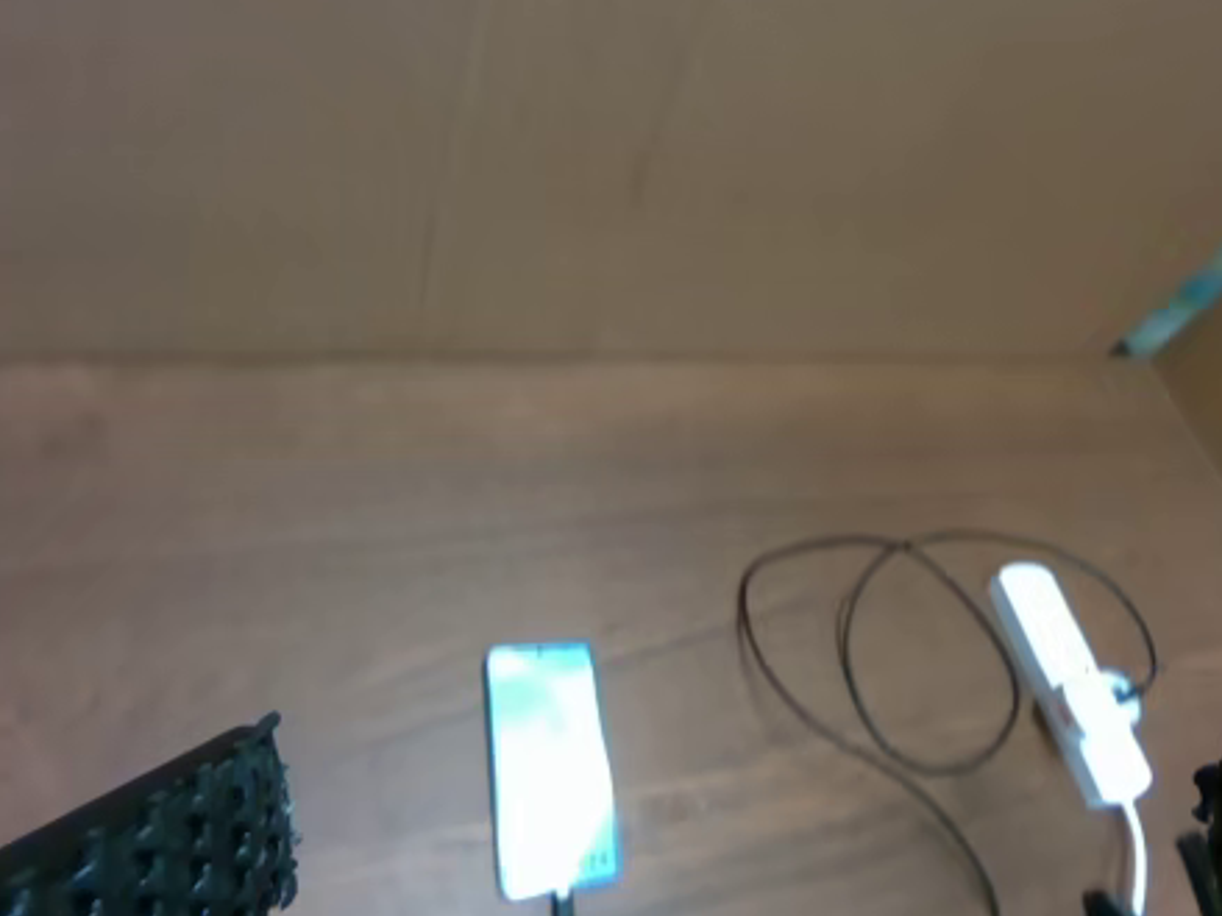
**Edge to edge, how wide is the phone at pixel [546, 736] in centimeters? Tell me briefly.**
Maybe 7.6 centimeters.

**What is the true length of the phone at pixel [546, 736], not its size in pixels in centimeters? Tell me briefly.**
16.0 centimeters end to end.

